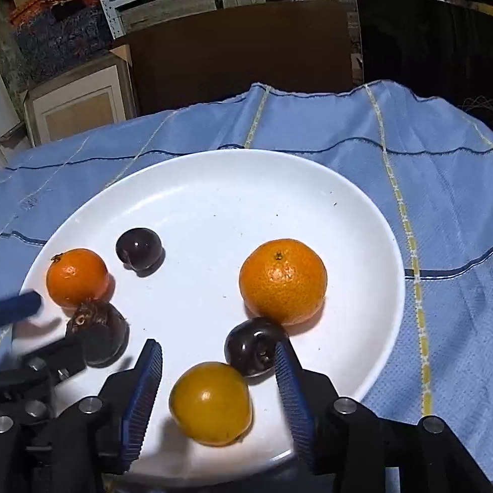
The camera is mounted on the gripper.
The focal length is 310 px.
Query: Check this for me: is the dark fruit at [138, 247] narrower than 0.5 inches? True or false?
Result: False.
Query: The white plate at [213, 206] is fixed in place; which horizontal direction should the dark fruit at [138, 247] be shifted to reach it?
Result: Right.
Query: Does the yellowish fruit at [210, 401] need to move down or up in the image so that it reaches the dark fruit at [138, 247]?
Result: Up.
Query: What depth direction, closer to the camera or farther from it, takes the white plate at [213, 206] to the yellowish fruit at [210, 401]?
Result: Closer.
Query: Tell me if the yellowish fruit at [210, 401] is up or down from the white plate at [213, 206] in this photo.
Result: Down.
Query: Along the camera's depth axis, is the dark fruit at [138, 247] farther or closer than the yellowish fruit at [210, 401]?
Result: Farther.
